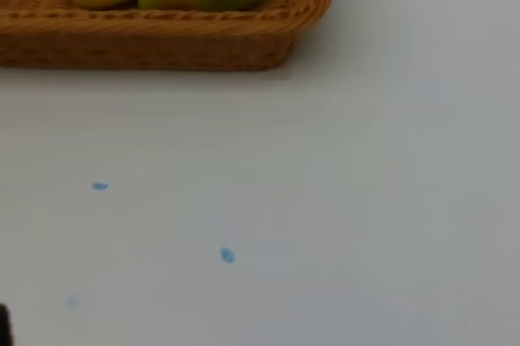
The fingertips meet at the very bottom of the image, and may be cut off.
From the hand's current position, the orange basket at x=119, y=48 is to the left.
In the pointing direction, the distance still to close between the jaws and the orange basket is 16 inches.
